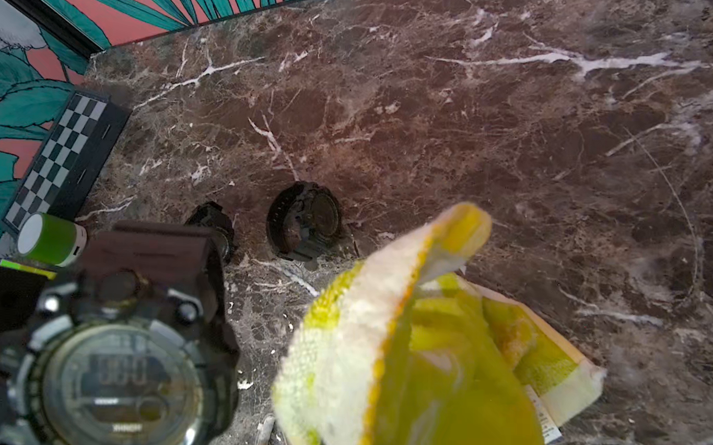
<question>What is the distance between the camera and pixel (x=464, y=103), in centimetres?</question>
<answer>34.5 centimetres.</answer>
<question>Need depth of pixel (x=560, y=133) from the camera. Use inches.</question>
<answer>11.9 inches.</answer>
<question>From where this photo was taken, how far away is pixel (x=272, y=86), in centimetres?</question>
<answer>45.7 centimetres.</answer>
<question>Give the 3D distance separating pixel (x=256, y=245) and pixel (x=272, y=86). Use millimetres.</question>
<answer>201 millimetres.</answer>
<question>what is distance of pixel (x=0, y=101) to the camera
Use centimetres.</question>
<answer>60.2 centimetres.</answer>
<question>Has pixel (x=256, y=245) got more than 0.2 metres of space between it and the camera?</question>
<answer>Yes.</answer>
